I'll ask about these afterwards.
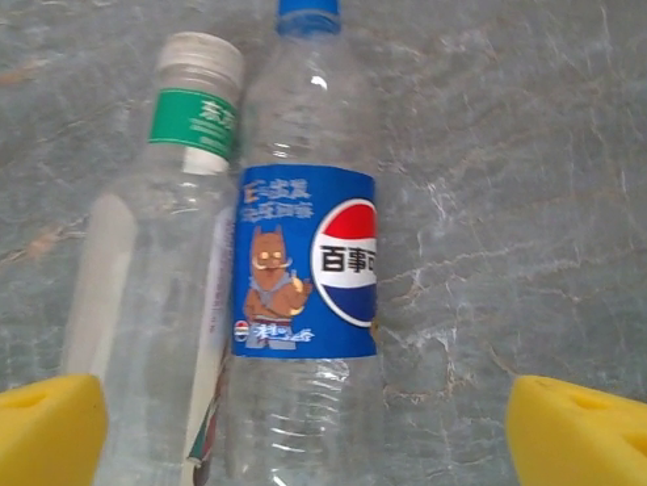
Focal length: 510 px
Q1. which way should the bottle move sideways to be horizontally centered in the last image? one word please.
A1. right

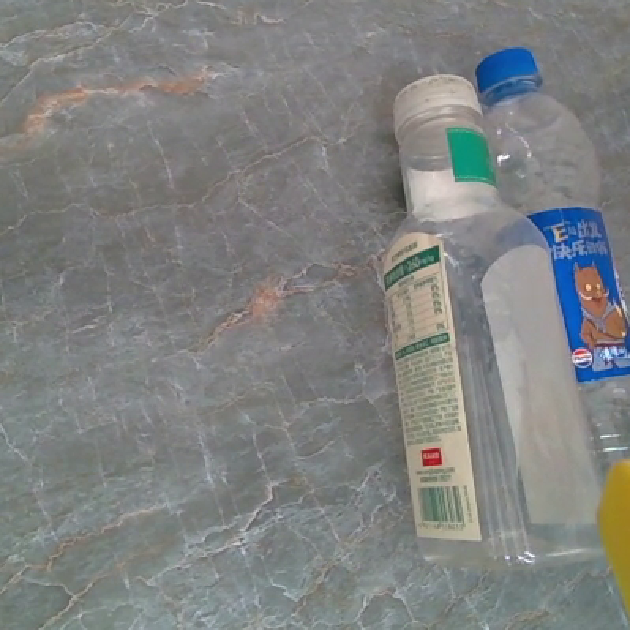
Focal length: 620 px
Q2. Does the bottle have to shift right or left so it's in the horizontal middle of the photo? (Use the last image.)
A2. left

